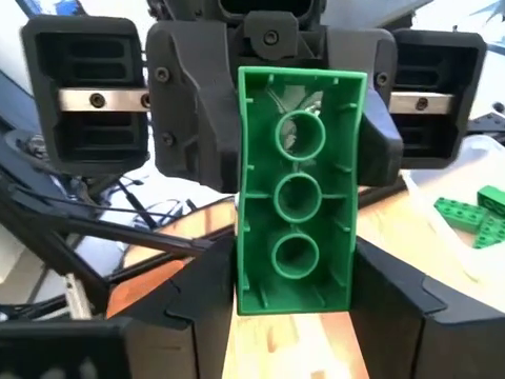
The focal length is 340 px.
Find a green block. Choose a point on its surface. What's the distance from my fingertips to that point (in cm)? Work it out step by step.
Where the fingertips would meet: pixel (289, 248), depth ≈ 10.9 cm
Green block: pixel (298, 199), depth ≈ 10.2 cm
Ahead = object depth - fingertip depth = 10.2 - 10.9 = -0.7 cm
Right of the fingertips ≈ 0.2 cm
Down from the fingertips ≈ -1.6 cm
Straight-line distance = sqrt(ahead^2 + right^2 + down^2) = sqrt((-0.7)^2 + 0.2^2 + (-1.6)^2) = 1.8 cm
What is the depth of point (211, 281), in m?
0.075
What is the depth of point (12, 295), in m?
2.447
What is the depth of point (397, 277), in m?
0.074
